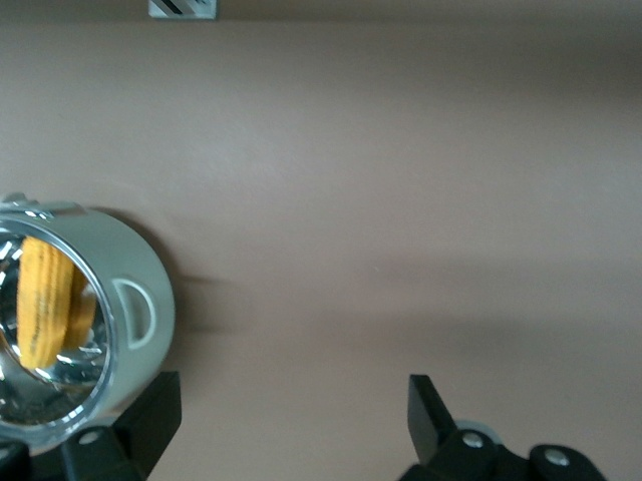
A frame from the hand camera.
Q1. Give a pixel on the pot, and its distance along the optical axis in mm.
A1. 135,266, 425mm

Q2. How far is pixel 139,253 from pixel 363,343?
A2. about 287mm

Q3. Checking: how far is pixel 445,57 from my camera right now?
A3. about 441mm

